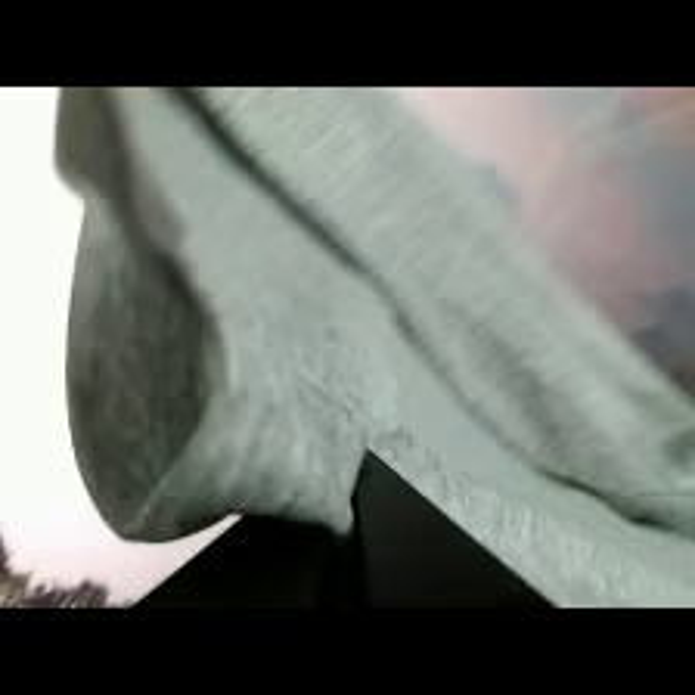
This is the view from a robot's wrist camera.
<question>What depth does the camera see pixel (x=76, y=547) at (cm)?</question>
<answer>about 26.2 centimetres</answer>
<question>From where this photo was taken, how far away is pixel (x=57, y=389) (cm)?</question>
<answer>about 25.8 centimetres</answer>
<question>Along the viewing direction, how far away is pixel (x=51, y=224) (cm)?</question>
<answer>about 25.4 centimetres</answer>
